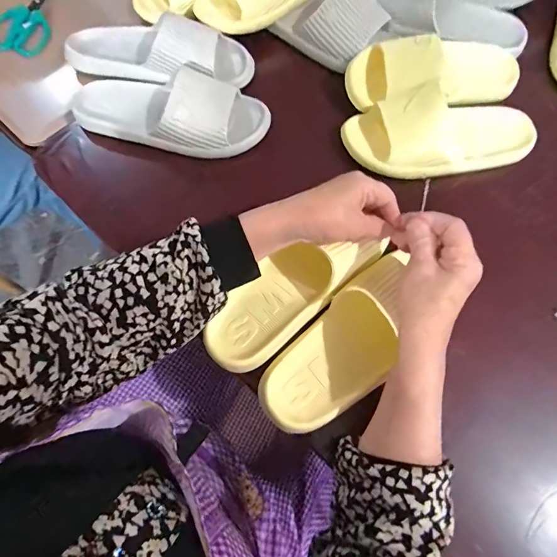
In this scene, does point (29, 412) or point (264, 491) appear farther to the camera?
point (264, 491)

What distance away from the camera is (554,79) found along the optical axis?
58.5cm

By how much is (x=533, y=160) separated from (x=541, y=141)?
0.134ft

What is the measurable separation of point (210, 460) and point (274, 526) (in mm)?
133

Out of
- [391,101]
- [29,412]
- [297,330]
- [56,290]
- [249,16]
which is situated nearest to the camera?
[29,412]

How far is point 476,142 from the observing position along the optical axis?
1.663ft

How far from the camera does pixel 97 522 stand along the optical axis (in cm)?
22.6

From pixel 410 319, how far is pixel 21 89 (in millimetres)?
673

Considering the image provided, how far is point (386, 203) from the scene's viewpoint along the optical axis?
1.239ft

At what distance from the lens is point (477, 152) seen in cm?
50.5

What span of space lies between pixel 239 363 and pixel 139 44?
1.653ft

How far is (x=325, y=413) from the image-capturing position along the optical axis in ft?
1.269

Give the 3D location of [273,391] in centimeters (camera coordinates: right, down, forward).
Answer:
(-0.5, 11.7, 39.0)

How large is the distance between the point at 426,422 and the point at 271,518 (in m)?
0.306

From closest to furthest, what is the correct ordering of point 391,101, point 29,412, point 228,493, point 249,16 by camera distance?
1. point 29,412
2. point 228,493
3. point 391,101
4. point 249,16

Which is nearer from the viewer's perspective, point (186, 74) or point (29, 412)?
point (29, 412)

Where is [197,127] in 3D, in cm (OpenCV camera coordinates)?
(-10.5, -19.7, 49.5)

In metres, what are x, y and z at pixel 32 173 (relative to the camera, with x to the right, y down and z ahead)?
(-0.511, -0.219, 0.788)

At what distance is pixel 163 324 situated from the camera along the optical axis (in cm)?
34.6

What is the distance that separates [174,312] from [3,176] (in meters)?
0.677

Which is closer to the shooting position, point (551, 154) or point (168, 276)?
point (168, 276)

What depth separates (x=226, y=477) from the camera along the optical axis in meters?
0.485

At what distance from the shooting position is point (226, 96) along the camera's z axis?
0.502 m
